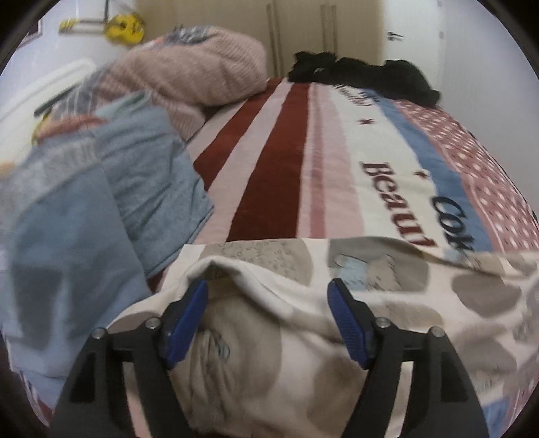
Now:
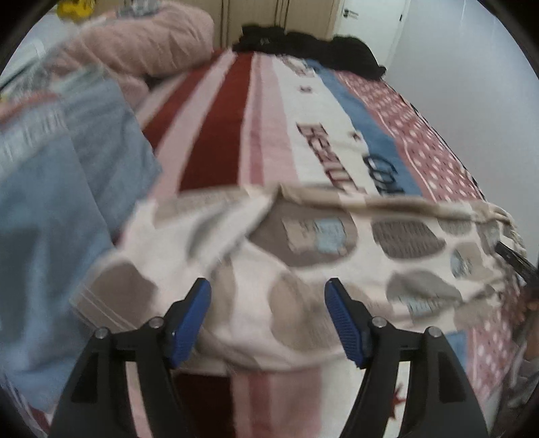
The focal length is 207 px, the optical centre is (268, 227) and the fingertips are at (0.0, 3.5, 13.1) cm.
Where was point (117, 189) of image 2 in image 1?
[161, 225]
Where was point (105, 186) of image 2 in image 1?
[148, 220]
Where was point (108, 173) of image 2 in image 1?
[152, 206]
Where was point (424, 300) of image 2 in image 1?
[484, 374]
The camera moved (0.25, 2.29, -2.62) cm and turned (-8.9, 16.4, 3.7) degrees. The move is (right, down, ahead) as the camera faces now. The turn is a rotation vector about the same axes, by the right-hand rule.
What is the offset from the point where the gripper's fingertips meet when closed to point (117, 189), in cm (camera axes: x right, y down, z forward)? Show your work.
Match in image 1: (161, 225)
Lens distortion: too large to triangulate
Depth ≈ 19.8 cm
Right of the camera ≈ -18.3 cm
Down from the camera ≈ -4.5 cm
Offset = (right, down, depth) - fingertips = (-18.3, -4.5, 19.8) - (0.0, 3.5, 13.1) = (-18.3, -8.0, 6.7) cm
Between the fingers? no
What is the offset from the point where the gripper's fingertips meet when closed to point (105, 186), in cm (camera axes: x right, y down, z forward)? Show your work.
Match in image 1: (148, 220)
Lens distortion: too large to triangulate
Depth ≈ 19.1 cm
Right of the camera ≈ -20.0 cm
Down from the camera ≈ -5.0 cm
Offset = (right, down, depth) - fingertips = (-20.0, -5.0, 19.1) - (0.0, 3.5, 13.1) = (-20.0, -8.5, 6.0) cm
Between the fingers? no
